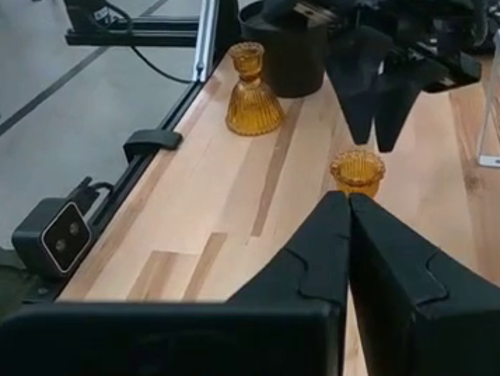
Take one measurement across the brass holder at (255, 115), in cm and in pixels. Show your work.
Actual span ≈ 10.2 cm
Opposite edges: (254, 42), (254, 135)
Span in pixels = 135 - 42 = 93 px
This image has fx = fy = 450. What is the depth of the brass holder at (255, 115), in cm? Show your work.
Depth = focal length × actual span / span in pixels = 450 × 10.2 / 93 = 49.4 cm
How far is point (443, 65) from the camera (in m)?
0.361
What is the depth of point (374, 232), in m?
0.080
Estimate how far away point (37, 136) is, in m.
2.129
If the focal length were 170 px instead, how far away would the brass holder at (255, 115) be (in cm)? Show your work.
Depth = focal length × actual span / span in pixels = 170 × 10.2 / 93 = 18.6 cm
